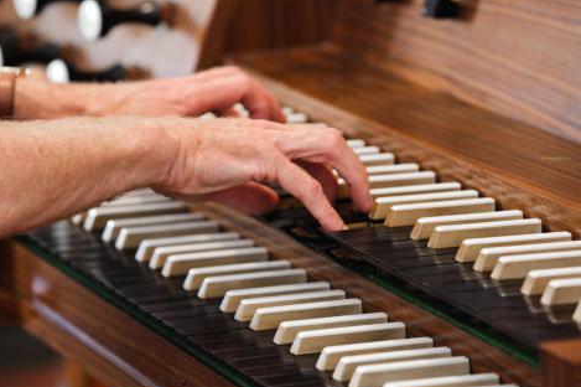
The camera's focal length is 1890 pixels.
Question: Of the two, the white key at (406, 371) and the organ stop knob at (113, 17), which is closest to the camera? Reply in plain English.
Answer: Comparing the white key at (406, 371) and the organ stop knob at (113, 17), the smaller distance from the camera belongs to the white key.

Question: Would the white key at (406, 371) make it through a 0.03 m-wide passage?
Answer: yes

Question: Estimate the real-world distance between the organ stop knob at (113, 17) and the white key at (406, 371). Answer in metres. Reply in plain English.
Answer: As the crow flies, the organ stop knob at (113, 17) to the white key at (406, 371) is 0.59 m.

